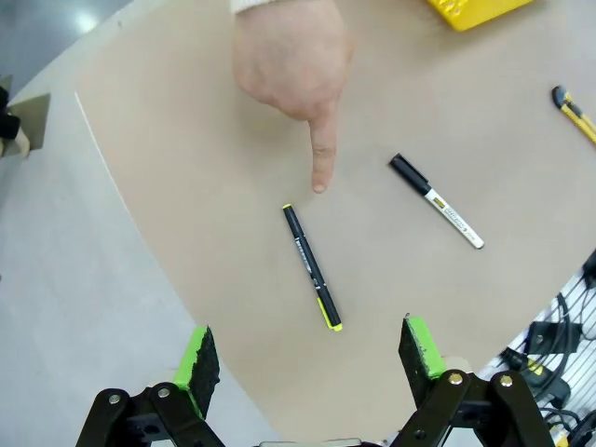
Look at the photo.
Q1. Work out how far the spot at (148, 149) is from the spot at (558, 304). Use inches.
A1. roughly 27.2 inches

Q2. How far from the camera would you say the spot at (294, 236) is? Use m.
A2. Looks like 0.326 meters.

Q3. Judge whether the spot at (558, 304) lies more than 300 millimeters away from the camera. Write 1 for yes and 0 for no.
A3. 1

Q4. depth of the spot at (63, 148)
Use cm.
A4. The depth is 121.0 centimeters.

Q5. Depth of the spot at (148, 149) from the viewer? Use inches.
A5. Approximately 13.2 inches.

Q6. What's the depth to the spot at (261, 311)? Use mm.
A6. Depth: 328 millimeters.

